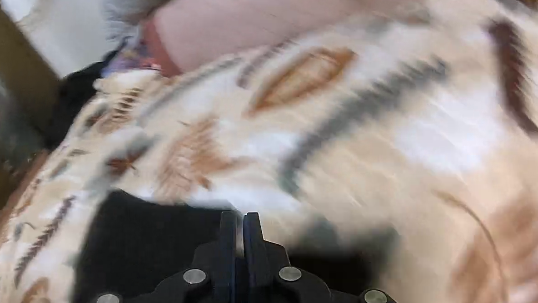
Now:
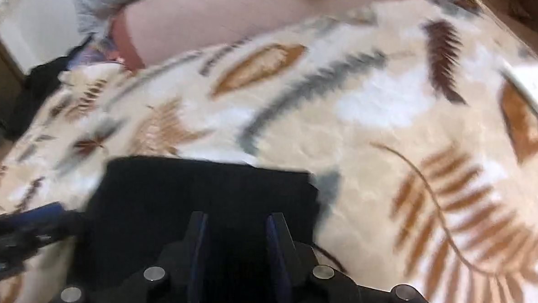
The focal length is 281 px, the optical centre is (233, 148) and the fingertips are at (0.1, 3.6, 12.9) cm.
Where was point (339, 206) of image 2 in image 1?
[392, 276]
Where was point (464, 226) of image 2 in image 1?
out of view
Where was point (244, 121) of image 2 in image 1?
[286, 150]
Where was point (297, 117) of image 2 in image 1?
[349, 149]
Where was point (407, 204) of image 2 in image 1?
[469, 277]
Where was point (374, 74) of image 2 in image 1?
[437, 92]
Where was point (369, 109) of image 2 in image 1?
[433, 142]
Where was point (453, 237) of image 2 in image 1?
out of view
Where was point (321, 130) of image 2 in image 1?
[377, 169]
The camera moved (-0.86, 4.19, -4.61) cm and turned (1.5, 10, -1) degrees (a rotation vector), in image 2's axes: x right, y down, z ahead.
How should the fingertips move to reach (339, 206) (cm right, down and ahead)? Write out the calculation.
In image 1: (392, 276)
Lens distortion: too large to triangulate
Depth by eye ≈ 20.5 cm
Right of the camera ≈ 8.3 cm
Down from the camera ≈ 4.5 cm
Offset = (right, down, depth) − fingertips = (8.3, 4.5, 20.5) − (0.1, 3.6, 12.9) = (8.2, 0.9, 7.6) cm
If I closed now, would that point be between the fingertips? no
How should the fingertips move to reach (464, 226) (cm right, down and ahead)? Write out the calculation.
In image 1: out of view, so can't triangulate
Depth by eye ≈ 14.3 cm
Right of the camera ≈ 16.4 cm
Down from the camera ≈ 5.6 cm
Offset = (right, down, depth) − fingertips = (16.4, 5.6, 14.3) − (0.1, 3.6, 12.9) = (16.3, 2.0, 1.4) cm
If I closed now, would that point be between the fingertips? no
